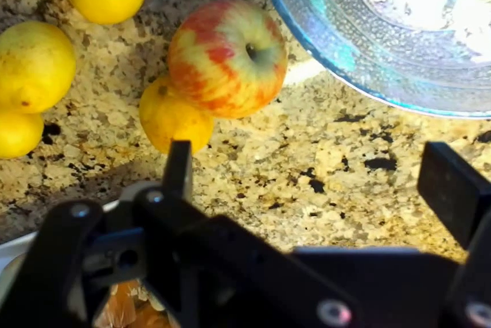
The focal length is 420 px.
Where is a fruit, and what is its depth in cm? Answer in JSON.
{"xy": [29, 56], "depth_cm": 29.0}
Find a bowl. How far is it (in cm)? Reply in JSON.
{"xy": [435, 4], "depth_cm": 31.1}
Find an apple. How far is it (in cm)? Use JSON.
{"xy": [228, 57], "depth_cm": 24.6}
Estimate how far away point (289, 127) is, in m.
0.39
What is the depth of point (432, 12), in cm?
31.3
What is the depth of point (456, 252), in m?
0.48
